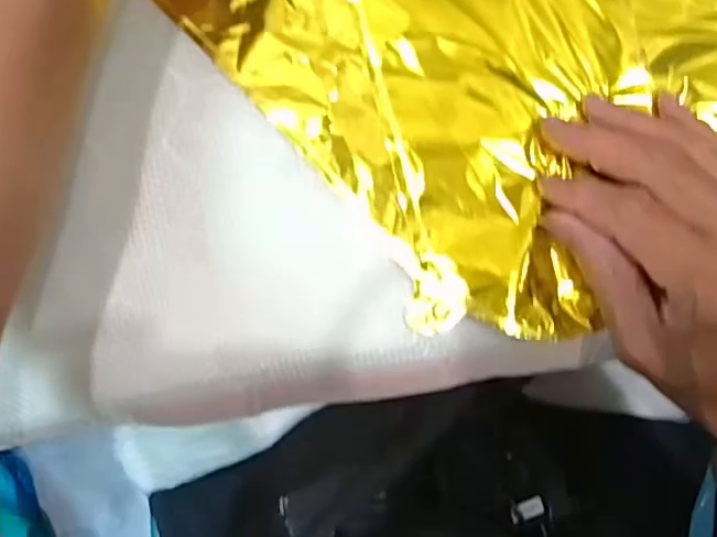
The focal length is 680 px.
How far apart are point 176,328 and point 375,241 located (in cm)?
9.1

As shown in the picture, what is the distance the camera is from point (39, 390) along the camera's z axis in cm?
28.9

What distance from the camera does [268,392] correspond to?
0.291m

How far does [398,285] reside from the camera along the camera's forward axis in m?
0.278

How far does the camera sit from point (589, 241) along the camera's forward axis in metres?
0.254

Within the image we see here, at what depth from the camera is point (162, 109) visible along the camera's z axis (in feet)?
0.950

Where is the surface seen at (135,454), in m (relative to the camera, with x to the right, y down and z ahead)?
(-0.170, 0.136, 0.481)

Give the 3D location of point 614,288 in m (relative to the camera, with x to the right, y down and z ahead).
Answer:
(0.099, 0.004, 0.253)

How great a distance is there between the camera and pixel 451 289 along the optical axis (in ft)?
0.902

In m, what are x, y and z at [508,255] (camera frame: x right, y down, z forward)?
(0.060, -0.007, 0.272)

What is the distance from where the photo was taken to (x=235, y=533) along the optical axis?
0.442 meters

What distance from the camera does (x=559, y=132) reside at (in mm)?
270

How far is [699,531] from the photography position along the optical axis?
0.559 metres
